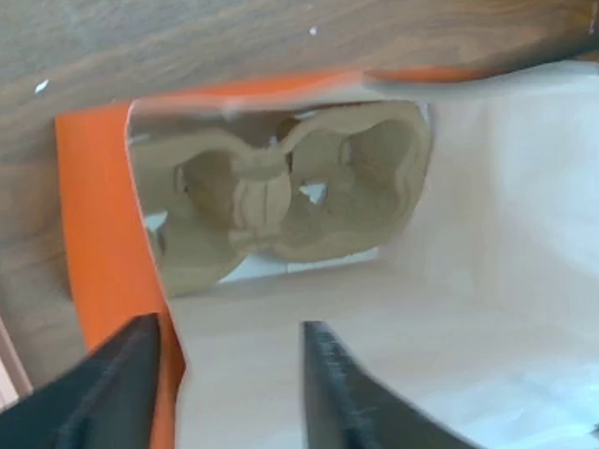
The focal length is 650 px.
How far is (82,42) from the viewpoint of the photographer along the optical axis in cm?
36.3

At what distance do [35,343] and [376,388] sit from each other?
32.5 centimetres

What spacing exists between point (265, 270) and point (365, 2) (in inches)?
7.50

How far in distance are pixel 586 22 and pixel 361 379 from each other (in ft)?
1.644

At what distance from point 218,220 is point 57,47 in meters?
0.137

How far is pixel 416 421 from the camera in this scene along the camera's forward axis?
89mm

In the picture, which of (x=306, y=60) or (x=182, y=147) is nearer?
(x=182, y=147)

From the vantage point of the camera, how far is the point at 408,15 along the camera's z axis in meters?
0.450

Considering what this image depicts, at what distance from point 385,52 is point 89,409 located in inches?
15.56

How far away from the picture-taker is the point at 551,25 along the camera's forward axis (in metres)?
0.503

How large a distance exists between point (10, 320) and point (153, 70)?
6.65 inches

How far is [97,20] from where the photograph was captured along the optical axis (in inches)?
14.35

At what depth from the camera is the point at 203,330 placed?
0.342 meters

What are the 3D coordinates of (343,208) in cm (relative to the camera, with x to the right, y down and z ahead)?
(2.9, -1.1, 44.6)

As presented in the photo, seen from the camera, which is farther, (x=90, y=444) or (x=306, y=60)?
(x=306, y=60)

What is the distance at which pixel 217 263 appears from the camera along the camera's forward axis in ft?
1.317

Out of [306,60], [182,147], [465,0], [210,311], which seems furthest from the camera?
[465,0]

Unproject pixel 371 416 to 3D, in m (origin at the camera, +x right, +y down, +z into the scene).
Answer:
(0.010, 0.026, 0.089)

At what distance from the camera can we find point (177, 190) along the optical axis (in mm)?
398

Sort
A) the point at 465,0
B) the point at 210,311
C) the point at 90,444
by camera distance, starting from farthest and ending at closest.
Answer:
the point at 465,0, the point at 210,311, the point at 90,444

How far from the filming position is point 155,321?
0.454ft

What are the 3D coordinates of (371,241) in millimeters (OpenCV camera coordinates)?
(49, 12, 445)

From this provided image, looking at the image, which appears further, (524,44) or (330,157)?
(524,44)
